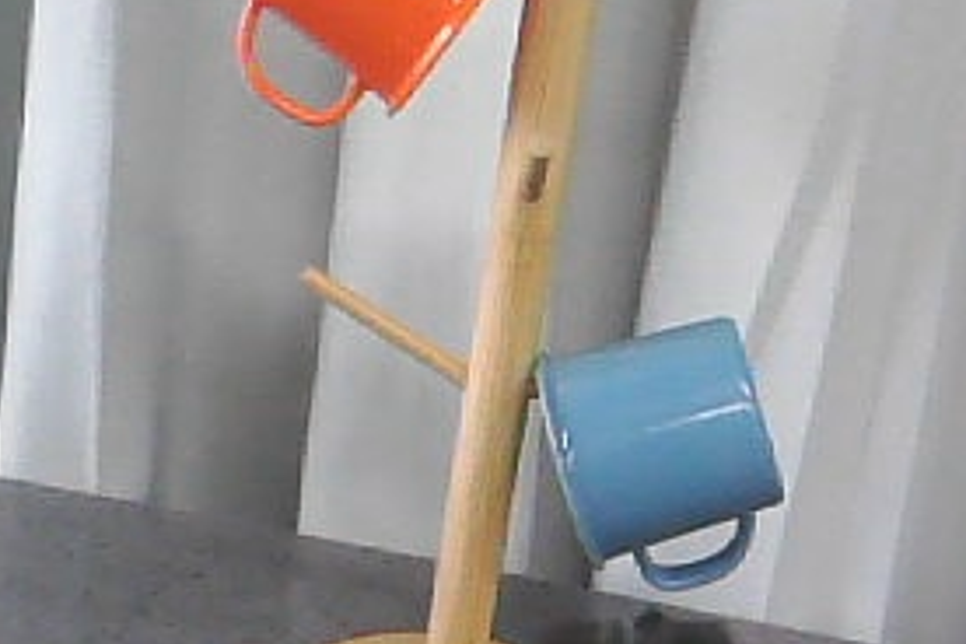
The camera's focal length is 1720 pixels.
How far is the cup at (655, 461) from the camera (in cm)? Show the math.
True size ≈ 6.6 cm
Edge pixels: (566, 484), (766, 434)
Size in pixels = √((766 - 566)² + (484 - 434)²) = 206 px
Depth = focal length × true size / size in pixels = 1720 × 6.6 / 206 = 55.1 cm
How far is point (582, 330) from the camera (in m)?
0.74
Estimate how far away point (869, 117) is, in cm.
66.2
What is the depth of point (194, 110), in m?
0.72
